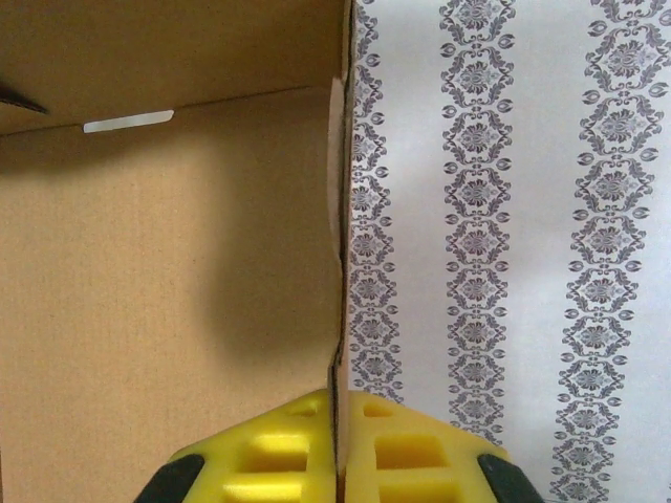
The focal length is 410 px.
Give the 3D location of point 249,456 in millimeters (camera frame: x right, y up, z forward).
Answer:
(-15, -34, 70)

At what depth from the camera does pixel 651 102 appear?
0.389 meters

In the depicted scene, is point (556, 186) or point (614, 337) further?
point (614, 337)

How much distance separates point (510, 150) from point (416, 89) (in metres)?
0.118

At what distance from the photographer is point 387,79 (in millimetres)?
440

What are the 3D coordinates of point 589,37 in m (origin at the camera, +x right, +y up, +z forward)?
(0.239, 0.206, 0.383)

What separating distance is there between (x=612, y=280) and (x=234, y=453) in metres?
0.507

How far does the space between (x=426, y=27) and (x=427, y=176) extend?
0.495ft

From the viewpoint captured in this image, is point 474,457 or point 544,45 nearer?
point 474,457

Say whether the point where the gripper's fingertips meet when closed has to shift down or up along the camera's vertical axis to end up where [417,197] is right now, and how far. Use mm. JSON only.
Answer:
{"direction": "up", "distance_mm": 103}

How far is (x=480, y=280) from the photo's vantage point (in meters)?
0.495

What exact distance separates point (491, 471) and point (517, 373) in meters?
0.524

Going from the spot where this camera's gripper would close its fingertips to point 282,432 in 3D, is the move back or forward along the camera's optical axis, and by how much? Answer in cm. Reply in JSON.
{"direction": "back", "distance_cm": 2.2}

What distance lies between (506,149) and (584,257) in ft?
0.492

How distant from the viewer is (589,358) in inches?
19.42

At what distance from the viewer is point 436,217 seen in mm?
481

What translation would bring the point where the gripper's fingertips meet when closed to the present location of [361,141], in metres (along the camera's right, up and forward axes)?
(0.028, 0.165, 0.375)

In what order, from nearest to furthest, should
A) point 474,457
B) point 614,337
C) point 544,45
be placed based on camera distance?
point 474,457
point 544,45
point 614,337

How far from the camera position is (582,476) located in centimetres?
55.1

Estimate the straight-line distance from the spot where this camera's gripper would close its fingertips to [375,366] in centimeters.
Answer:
50.0

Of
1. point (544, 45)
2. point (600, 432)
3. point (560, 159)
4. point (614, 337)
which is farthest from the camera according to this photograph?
point (600, 432)

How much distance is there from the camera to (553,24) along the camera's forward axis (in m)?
0.387

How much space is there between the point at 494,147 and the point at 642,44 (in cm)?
15.1

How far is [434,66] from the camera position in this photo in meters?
0.424

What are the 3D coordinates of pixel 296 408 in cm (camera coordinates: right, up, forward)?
(-0.8, -3.0, 8.1)

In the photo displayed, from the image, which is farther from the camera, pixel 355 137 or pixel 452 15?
pixel 355 137

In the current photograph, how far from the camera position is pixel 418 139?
0.454 metres
